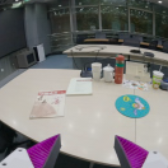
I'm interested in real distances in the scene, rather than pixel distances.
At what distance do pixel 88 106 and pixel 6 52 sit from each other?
422.2cm

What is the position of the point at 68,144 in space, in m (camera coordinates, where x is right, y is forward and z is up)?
(-0.071, 0.427, -0.258)

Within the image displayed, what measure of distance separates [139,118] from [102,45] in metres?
2.451

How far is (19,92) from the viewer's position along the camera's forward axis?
86.6 cm

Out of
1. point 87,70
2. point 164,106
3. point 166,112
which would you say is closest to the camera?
point 166,112

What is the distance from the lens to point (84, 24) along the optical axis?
4910 mm

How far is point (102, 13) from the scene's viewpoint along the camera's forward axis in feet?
14.636

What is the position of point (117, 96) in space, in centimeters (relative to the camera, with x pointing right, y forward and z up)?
(22.5, 71.8, -7.8)

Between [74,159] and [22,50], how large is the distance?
466.6cm

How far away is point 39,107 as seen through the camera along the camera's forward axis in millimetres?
661

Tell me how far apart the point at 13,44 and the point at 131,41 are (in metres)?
4.188

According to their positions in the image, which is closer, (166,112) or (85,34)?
(166,112)

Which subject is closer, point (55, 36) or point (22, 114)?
point (22, 114)

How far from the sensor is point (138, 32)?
453.7cm

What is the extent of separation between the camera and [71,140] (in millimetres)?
444

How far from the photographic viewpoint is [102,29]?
191.31 inches

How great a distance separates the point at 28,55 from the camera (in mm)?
3873
